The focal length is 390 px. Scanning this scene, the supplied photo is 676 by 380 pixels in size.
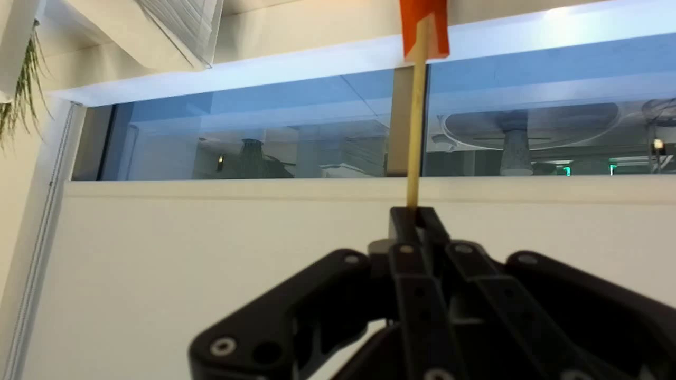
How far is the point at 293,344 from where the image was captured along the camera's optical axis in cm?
8.7

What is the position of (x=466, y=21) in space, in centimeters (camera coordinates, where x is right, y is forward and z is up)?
(18.1, 55.7, 24.4)

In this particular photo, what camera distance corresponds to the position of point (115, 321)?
824 millimetres

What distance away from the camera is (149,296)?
0.799 m

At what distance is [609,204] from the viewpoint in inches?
19.94

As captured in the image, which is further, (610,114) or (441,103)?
(610,114)

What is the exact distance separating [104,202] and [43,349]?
0.365 m

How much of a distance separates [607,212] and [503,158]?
72.2 cm

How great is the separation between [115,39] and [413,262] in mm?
569

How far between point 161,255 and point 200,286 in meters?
0.129

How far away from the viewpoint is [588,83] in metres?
0.690

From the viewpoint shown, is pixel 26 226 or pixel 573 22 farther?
pixel 26 226

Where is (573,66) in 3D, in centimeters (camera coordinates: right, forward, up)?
(40.9, 68.3, 22.0)

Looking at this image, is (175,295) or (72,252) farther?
(72,252)

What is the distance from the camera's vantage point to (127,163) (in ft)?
3.765

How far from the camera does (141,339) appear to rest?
0.784 m

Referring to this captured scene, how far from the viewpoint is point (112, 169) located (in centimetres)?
108.5
